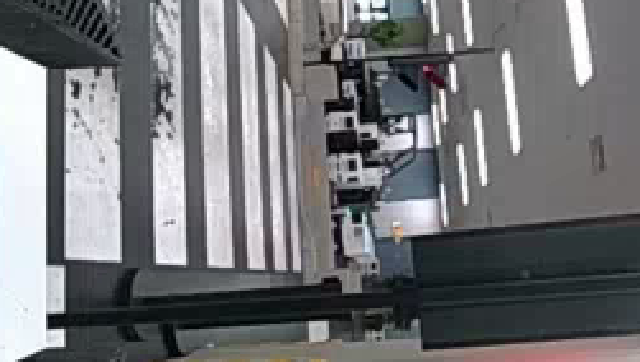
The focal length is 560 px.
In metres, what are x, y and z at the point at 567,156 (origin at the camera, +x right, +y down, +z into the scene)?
(1.913, -0.186, 4.289)

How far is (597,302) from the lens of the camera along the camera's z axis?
1.610 m

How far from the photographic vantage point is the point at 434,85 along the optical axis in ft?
23.342

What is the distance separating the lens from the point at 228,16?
14.950 feet

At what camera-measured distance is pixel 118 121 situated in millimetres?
2564

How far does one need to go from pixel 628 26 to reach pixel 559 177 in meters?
1.347

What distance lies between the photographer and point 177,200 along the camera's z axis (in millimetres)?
3130

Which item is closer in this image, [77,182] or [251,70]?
[77,182]

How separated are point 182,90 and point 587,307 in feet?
8.487

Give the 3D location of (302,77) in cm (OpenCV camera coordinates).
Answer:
(-23.9, -136.6, 741.7)

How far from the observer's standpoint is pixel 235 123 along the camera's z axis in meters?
4.444

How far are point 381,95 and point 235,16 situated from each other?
9.628ft

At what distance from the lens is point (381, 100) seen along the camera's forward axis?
23.662ft

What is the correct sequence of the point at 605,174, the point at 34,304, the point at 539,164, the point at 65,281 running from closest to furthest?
1. the point at 34,304
2. the point at 65,281
3. the point at 605,174
4. the point at 539,164

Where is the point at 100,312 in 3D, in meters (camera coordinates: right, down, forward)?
(-0.682, 0.409, 1.698)

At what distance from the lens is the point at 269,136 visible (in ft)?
18.178

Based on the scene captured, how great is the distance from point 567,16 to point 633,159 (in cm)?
146.2

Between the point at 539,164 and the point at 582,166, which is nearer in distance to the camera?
the point at 582,166

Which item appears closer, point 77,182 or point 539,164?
point 77,182

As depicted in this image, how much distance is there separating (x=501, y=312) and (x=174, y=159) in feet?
6.872

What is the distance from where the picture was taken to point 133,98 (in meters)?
2.737

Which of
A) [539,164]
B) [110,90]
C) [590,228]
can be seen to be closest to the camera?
[590,228]

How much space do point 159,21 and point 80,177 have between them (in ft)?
4.385
